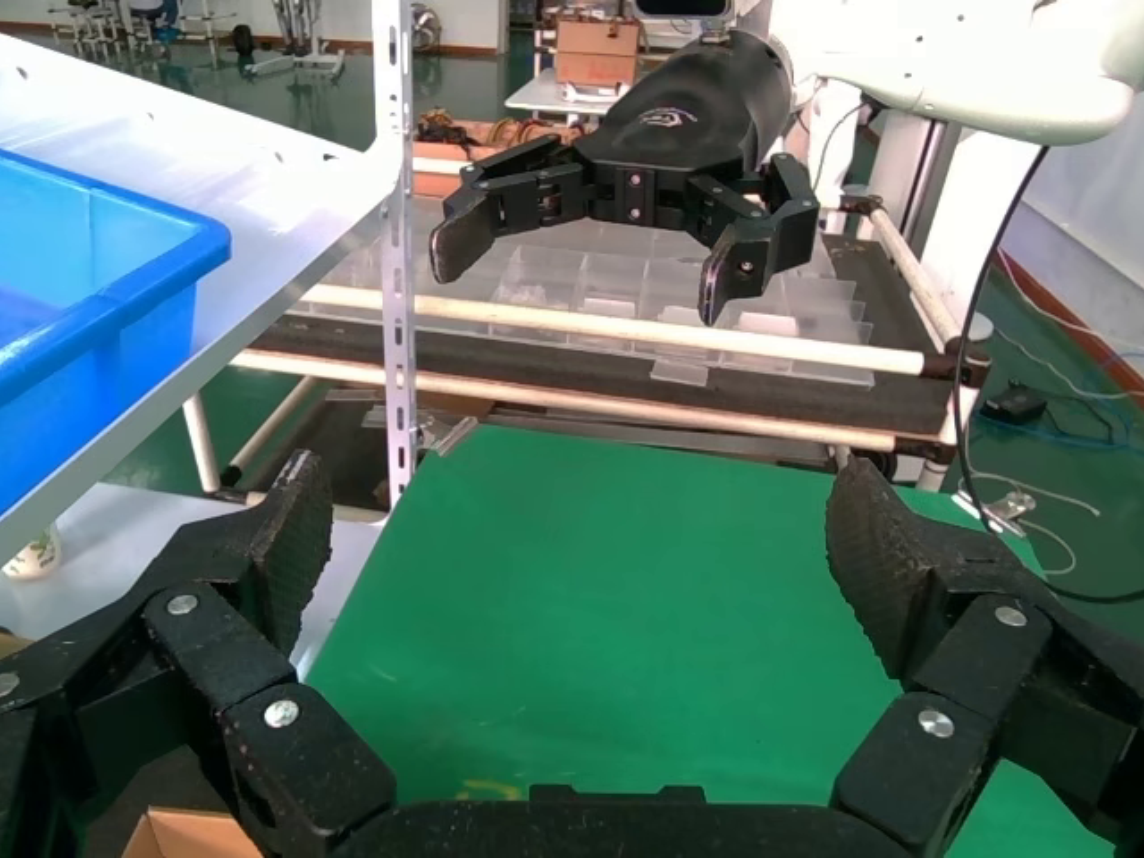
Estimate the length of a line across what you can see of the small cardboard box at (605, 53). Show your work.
Real size ≈ 34.5 cm
Edge pixels: (556, 52), (636, 54)
Size in pixels = √((636 − 556)² + (54 − 52)²) = 80 px
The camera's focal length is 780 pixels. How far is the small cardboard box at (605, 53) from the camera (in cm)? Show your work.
Depth = focal length × real size ÷ size in pixels = 780 × 34.5 ÷ 80 = 336.4 cm
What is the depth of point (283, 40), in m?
4.81
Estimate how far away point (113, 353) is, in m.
0.31
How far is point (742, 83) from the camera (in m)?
0.36
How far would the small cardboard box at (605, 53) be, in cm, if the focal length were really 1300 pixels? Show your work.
Depth = focal length × real size ÷ size in pixels = 1300 × 34.5 ÷ 80 = 560.6 cm
